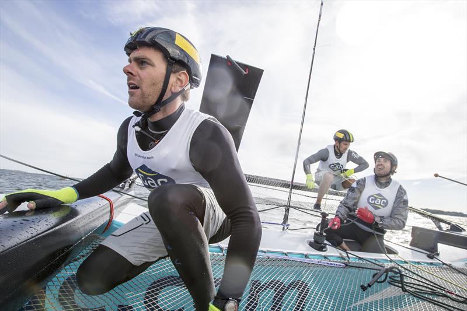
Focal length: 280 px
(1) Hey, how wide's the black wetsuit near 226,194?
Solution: Just about 545 mm.
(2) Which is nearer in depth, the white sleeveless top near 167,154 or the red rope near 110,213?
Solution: Pretty sure it's the white sleeveless top.
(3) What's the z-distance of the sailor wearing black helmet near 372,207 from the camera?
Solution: About 2537 mm from the camera.
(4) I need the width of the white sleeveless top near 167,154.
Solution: Maybe 366 mm.
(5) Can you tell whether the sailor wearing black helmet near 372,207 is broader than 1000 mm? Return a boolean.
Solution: false
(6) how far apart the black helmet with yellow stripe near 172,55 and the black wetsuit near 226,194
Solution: Looks like 592 mm.
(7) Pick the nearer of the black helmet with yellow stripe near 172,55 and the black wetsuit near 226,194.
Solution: The black wetsuit is nearer the lens.
